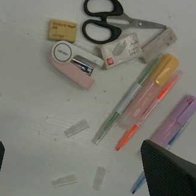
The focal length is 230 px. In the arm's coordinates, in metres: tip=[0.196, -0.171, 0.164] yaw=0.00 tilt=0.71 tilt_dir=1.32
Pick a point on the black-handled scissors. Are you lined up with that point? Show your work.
Black-handled scissors: pixel (101, 18)
Where the gripper would land if lowered vertically: (47, 119)
Offset right in the picture ≈ 0.069 m
Offset up in the picture ≈ 0.127 m
Picture right, in the arm's axes = (cos(yaw), sin(yaw)) = (cos(0.00), sin(0.00)) = (1.000, 0.000)
Picture up, in the arm's axes = (-sin(yaw), cos(yaw)) = (0.000, 1.000)
Move = offset right · picture right + offset up · picture up = 0.069 · (1.000, 0.000) + 0.127 · (0.000, 1.000) = (0.069, 0.127) m
Target = tip + move = (0.196, -0.171) + (0.069, 0.127) = (0.265, -0.044) m
Length of the move = √(0.069² + 0.127²) = 0.145 m
Lined up (within 0.02 m)? 0.145 ≥ 0.02, so no
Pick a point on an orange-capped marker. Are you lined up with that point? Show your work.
Orange-capped marker: pixel (149, 91)
Where the gripper would land if lowered vertically: (47, 119)
Offset right in the picture ≈ 0.137 m
Offset up in the picture ≈ 0.036 m
Picture right, in the arm's axes = (cos(yaw), sin(yaw)) = (cos(0.00), sin(0.00)) = (1.000, 0.000)
Picture up, in the arm's axes = (-sin(yaw), cos(yaw)) = (0.000, 1.000)
Move = offset right · picture right + offset up · picture up = 0.137 · (1.000, 0.000) + 0.036 · (0.000, 1.000) = (0.137, 0.036) m
Target = tip + move = (0.196, -0.171) + (0.137, 0.036) = (0.333, -0.135) m
Length of the move = √(0.137² + 0.036²) = 0.142 m
Lined up (within 0.02 m)? 0.142 ≥ 0.02, so no
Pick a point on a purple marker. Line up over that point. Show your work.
Purple marker: pixel (176, 121)
Where the gripper would land if lowered vertically: (47, 119)
Offset right in the picture ≈ 0.183 m
Offset up in the picture ≈ -0.007 m
Picture right, in the arm's axes = (cos(yaw), sin(yaw)) = (cos(0.00), sin(0.00)) = (1.000, 0.000)
Picture up, in the arm's axes = (-sin(yaw), cos(yaw)) = (0.000, 1.000)
Move = offset right · picture right + offset up · picture up = 0.183 · (1.000, 0.000) + (-0.007) · (0.000, 1.000) = (0.183, -0.007) m
Target = tip + move = (0.196, -0.171) + (0.183, -0.007) = (0.379, -0.178) m
Length of the move = √(0.183² + (-0.007)²) = 0.183 m
Lined up before the move (within 0.02 m)? 0.183 ≥ 0.02, so no
